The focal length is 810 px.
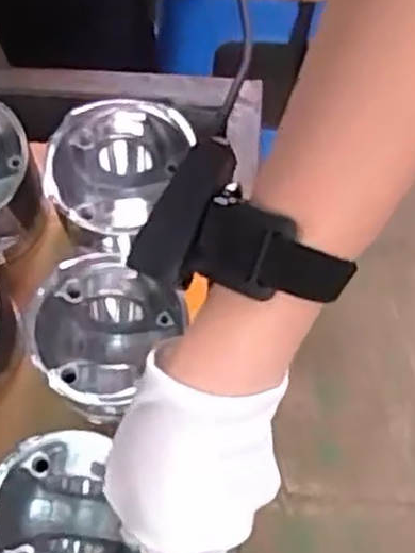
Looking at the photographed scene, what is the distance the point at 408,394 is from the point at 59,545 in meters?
0.868

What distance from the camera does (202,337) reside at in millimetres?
345

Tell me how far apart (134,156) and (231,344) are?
22.7 centimetres

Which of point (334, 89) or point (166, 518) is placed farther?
point (166, 518)

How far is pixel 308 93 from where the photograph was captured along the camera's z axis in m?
0.319

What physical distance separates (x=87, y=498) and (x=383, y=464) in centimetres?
80.0

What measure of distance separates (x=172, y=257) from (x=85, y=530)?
0.675 feet

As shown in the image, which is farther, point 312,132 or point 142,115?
point 142,115

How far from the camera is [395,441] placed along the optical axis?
3.960ft

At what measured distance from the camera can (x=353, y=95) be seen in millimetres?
300

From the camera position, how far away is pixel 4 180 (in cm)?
54.1

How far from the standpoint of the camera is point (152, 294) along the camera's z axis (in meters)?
0.489

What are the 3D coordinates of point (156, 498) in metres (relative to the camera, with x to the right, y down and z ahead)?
(-0.023, 0.103, 0.369)

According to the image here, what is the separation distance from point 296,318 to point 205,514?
4.32 inches

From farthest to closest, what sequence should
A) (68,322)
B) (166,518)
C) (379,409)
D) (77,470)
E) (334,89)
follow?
(379,409) > (68,322) > (77,470) > (166,518) > (334,89)

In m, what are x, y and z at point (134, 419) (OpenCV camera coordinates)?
(-0.035, 0.068, 0.378)

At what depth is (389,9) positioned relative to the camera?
0.289 m

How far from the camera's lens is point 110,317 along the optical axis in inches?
19.81

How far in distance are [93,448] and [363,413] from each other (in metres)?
0.829

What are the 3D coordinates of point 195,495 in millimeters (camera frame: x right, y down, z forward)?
(-6, 102, 373)

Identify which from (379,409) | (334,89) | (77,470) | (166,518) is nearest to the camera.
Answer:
(334,89)

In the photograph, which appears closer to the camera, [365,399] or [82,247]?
[82,247]

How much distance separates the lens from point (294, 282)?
0.332 metres
